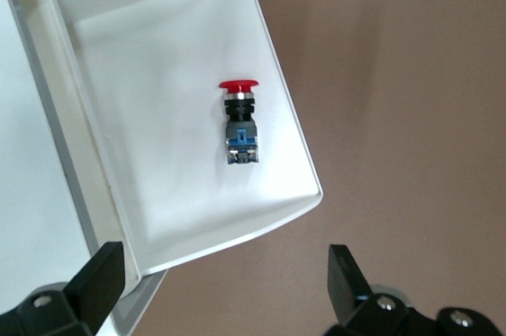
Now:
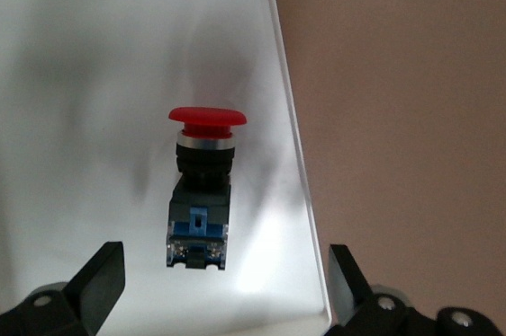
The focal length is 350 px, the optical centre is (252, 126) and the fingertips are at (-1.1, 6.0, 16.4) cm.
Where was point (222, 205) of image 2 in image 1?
[253, 127]
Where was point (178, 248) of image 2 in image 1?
[232, 154]
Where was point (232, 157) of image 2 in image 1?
[254, 103]
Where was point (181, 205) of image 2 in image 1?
[232, 129]
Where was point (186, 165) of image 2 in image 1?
[231, 109]
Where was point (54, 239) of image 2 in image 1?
[161, 157]
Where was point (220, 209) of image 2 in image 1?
[252, 129]
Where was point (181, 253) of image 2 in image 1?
[234, 157]
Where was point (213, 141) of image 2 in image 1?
[244, 94]
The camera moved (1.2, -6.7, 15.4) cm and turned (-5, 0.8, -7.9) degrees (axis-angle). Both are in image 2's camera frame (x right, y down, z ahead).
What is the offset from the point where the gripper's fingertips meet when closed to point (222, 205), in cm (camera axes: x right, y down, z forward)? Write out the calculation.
Match in image 1: (253, 127)
Lens distortion: small
With the camera's turn undone = (253, 127) rotated by (5, -0.8, 7.9) degrees = (250, 96)
Parallax in y = 96 - 205 = -109 px
Pixels from centre = 96 - 126 = -30 px
Depth = (focal length * move down - pixels from centre * move ahead) / parallax = (350 * (-6.7) - (-30) * 15.4) / (-109) = (-2345 - (-462)) / (-109) = -1883 / (-109) = 17.3 cm
Right of the camera = (x - centre x) * depth / focal length = (222 - 252) * 17.3 / 350 = -1.5 cm
Down from the camera = (y - centre y) * depth / focal length = (205 - 126) * 17.3 / 350 = 3.9 cm
Offset = (right, down, depth) - fingertips = (-1.5, 3.9, 17.3) - (-1.1, 6.0, 16.4) = (-0.4, -2.1, 0.9) cm
Would closing now pinch that exact spot? no
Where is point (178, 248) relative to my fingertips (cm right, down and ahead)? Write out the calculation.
Match in image 1: (232, 154)
Lens distortion: small
With the camera's turn undone = (232, 154) rotated by (5, -0.8, 7.9) degrees = (226, 120)
Parallax in y = 120 - 248 = -128 px
Pixels from centre = 120 - 126 = -6 px
Depth = (focal length * move down - pixels from centre * move ahead) / parallax = (350 * (-6.7) - (-6) * 15.4) / (-128) = (-2345 - (-92.4)) / (-128) = -2252.6 / (-128) = 17.6 cm
Right of the camera = (x - centre x) * depth / focal length = (178 - 252) * 17.6 / 350 = -3.7 cm
Down from the camera = (y - centre y) * depth / focal length = (248 - 126) * 17.6 / 350 = 6.1 cm
Offset = (right, down, depth) - fingertips = (-3.7, 6.1, 17.6) - (-1.1, 6.0, 16.4) = (-2.6, 0.1, 1.2) cm
Would closing now pinch that exact spot? maybe
